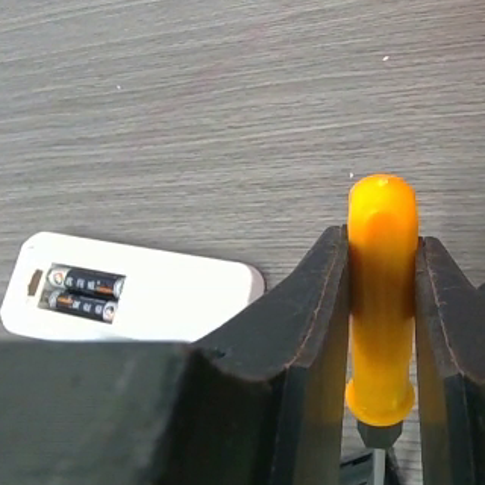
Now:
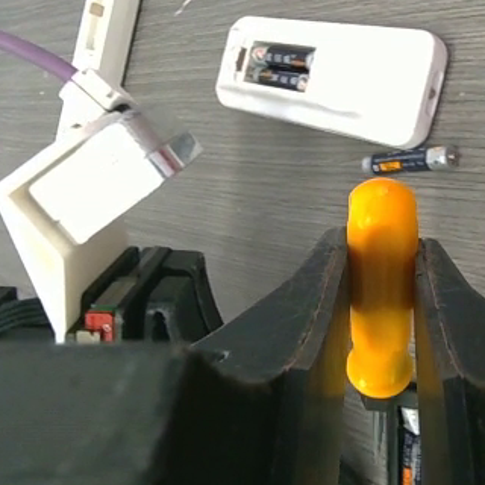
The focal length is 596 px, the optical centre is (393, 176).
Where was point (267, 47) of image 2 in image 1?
[68, 271]
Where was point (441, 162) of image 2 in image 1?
hidden
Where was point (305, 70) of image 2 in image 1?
[113, 298]
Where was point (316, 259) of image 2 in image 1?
on the gripper
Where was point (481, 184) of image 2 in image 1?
hidden
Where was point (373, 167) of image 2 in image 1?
hidden
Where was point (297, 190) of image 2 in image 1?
hidden
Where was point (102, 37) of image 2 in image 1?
out of view
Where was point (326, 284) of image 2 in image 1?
on the gripper
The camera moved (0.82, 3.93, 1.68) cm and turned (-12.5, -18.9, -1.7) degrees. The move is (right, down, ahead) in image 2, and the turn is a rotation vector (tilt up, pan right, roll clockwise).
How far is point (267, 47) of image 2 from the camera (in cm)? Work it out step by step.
Same point in image 1: (68, 271)
Lens distortion: small
Without the rotation = (68, 271) rotated by (12.5, 18.9, 1.7) degrees = (293, 130)
Parallax in y = 130 − 47 = 83 px
Pixels from centre = 130 − 176 = -46 px
Depth = (focal length × move down − pixels from centre × move ahead) / parallax = (596 × 3.93 − (-46) × 1.68) / 83 = (2342.28 − (-77.28)) / 83 = 2419.56 / 83 = 29.2 cm
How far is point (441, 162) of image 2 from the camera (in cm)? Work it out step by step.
Same point in image 1: hidden, so can't triangulate
Estimated depth ≈ 23.6 cm
